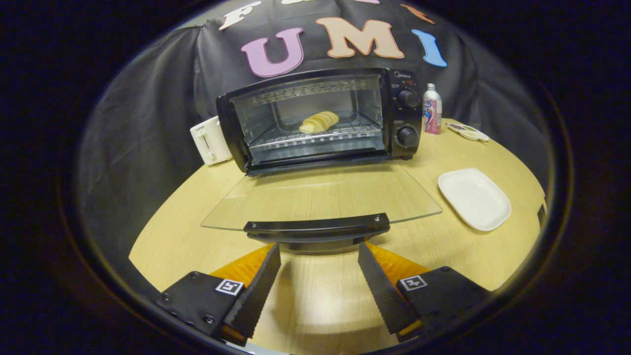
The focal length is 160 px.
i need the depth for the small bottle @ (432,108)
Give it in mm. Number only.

349

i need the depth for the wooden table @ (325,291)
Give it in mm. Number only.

117

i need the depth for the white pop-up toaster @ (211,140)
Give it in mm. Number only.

375

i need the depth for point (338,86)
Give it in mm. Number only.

249

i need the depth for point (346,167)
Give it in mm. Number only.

299

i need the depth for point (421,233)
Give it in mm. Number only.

149

